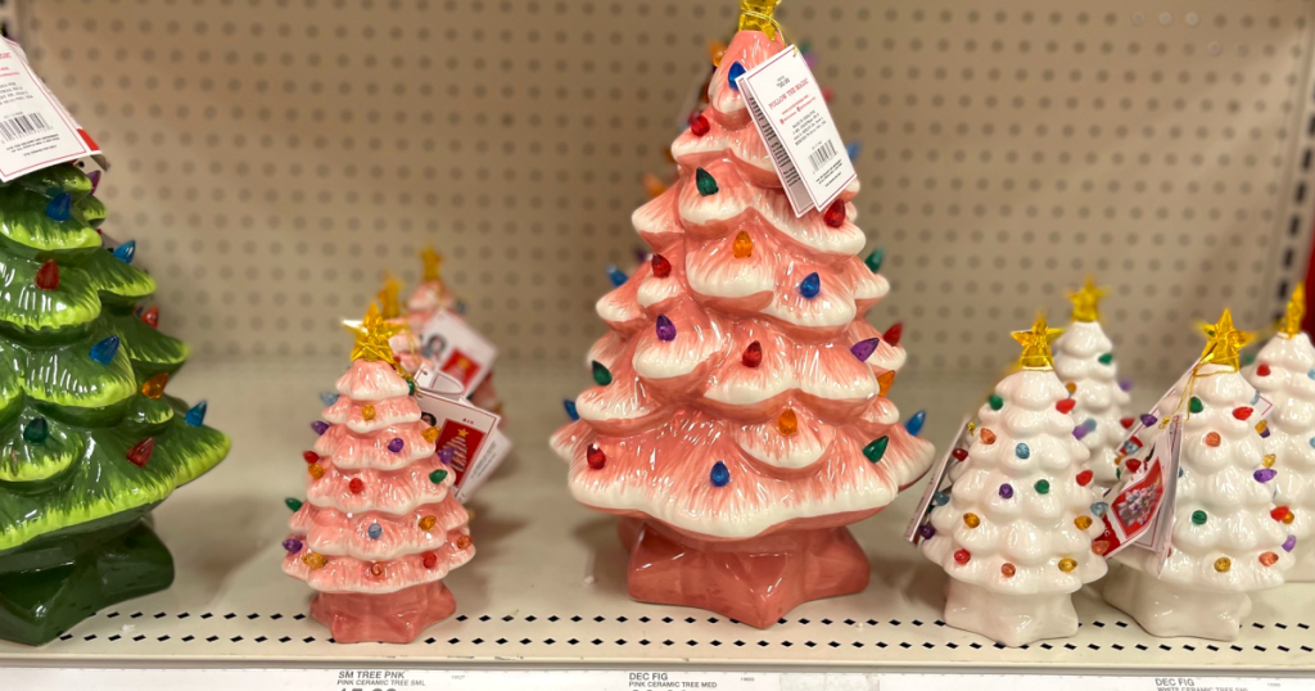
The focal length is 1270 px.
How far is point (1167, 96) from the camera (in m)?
0.965
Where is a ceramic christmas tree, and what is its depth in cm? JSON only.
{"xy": [378, 507], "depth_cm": 65.5}
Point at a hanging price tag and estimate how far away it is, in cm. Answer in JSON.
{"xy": [798, 130], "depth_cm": 65.4}
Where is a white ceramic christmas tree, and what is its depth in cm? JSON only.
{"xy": [1210, 510], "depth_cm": 66.8}
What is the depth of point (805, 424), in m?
0.675
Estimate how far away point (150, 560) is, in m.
0.725
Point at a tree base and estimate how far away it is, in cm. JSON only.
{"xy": [742, 569], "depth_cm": 70.5}
